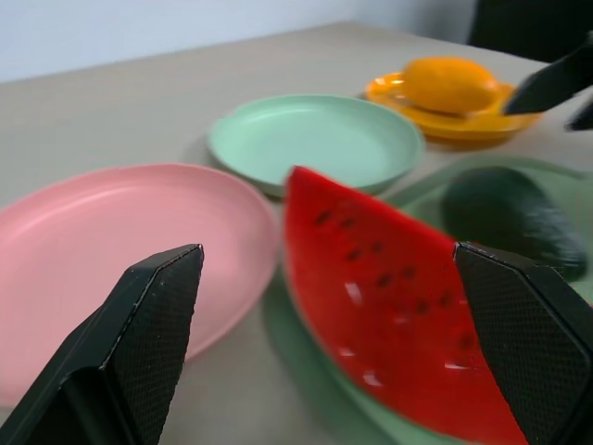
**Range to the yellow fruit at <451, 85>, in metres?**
0.390 metres.

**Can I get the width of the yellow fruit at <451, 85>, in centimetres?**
5.8 centimetres.

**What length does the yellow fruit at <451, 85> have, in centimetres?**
9.9 centimetres.

